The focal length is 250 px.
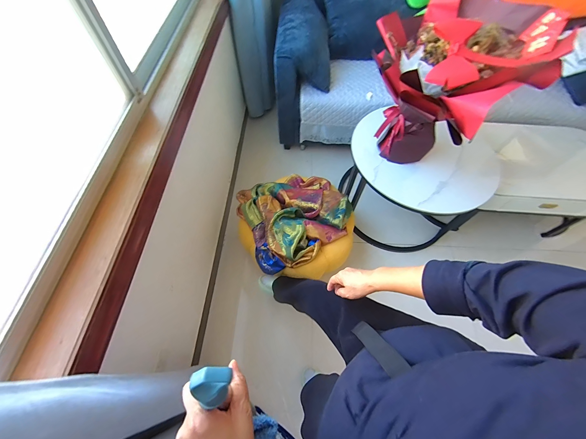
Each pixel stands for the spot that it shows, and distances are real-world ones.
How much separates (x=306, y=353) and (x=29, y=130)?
129.3cm

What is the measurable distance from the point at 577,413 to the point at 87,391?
55.9cm

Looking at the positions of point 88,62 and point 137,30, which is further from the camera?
point 137,30

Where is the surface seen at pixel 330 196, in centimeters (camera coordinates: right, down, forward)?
(18.5, -11.4, 125.3)

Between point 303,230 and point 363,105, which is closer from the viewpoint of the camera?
point 303,230

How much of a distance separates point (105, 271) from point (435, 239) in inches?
64.20

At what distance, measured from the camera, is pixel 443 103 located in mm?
845

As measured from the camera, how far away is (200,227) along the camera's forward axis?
134.6 centimetres

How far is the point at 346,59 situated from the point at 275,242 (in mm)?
1321

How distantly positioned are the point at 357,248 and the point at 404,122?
2.371ft

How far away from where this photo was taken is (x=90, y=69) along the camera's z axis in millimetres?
664

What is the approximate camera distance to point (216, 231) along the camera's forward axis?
4.685 ft

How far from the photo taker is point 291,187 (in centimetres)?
131.0

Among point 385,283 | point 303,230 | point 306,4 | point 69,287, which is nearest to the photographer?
point 385,283

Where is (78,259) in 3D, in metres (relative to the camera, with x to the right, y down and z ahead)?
(-0.497, 0.093, 0.592)

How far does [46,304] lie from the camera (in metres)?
0.535

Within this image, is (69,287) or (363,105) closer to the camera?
(69,287)

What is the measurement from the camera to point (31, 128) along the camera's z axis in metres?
0.568

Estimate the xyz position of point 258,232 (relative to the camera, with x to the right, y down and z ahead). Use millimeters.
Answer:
(-154, 58, 1155)

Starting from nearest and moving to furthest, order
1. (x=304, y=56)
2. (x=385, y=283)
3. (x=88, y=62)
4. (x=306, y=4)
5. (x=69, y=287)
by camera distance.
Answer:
1. (x=385, y=283)
2. (x=69, y=287)
3. (x=88, y=62)
4. (x=304, y=56)
5. (x=306, y=4)

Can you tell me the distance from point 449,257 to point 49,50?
188.6 cm

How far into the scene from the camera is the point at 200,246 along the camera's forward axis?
51.31 inches

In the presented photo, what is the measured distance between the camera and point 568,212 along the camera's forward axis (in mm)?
1318
